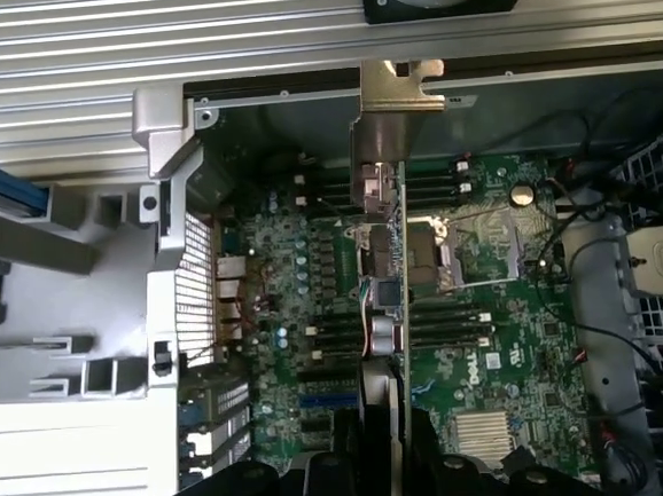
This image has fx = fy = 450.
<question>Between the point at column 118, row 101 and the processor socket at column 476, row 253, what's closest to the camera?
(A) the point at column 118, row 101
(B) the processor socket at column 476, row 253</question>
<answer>B</answer>
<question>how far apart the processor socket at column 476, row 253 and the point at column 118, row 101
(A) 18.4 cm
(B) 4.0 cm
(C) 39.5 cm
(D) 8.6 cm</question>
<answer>C</answer>
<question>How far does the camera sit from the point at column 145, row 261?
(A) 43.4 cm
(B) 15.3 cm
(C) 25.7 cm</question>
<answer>A</answer>
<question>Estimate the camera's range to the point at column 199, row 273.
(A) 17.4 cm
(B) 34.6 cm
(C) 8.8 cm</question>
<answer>B</answer>
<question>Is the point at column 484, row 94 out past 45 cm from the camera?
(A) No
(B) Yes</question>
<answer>A</answer>
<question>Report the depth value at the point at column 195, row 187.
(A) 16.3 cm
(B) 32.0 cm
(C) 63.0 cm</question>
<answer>B</answer>
